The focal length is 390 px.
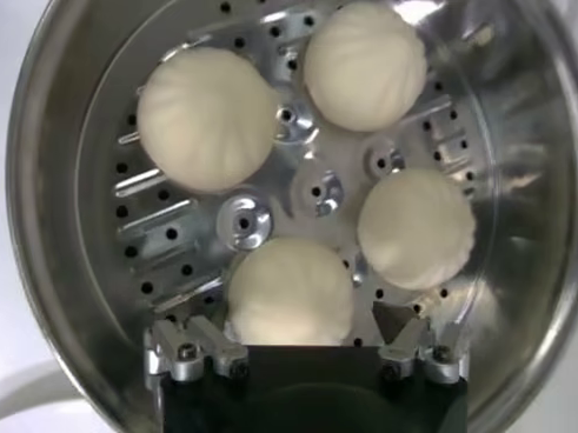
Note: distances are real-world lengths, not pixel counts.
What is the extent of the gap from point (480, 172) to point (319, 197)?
114 mm

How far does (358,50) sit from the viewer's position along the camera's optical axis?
21.0 cm

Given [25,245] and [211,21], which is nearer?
[25,245]

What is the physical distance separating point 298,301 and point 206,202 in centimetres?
8.0

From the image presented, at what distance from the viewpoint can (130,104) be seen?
8.59 inches

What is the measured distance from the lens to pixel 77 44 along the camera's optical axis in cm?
15.9

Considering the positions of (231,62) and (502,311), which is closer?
(231,62)

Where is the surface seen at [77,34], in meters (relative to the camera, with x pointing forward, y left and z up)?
(0.156, 0.087, 0.075)

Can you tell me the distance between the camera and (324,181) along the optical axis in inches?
9.67

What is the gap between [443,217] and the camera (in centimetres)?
21.8

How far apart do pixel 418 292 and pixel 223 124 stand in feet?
0.56

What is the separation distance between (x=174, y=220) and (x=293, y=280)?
0.257 ft

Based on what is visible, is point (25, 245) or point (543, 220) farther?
point (543, 220)

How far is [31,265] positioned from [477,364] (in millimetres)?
227

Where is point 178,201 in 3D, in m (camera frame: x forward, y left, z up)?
(0.226, 0.065, 0.009)

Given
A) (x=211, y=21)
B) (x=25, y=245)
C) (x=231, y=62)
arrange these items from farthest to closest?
1. (x=211, y=21)
2. (x=231, y=62)
3. (x=25, y=245)

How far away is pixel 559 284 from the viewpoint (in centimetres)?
21.3

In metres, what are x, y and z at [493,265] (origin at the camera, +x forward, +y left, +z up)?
(0.256, -0.136, -0.032)

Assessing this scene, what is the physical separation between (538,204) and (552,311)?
6.4cm

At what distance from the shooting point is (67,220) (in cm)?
18.1

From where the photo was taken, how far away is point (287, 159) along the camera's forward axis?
0.789 ft

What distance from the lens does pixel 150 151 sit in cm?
19.5

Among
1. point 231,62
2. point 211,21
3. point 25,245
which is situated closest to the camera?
point 25,245
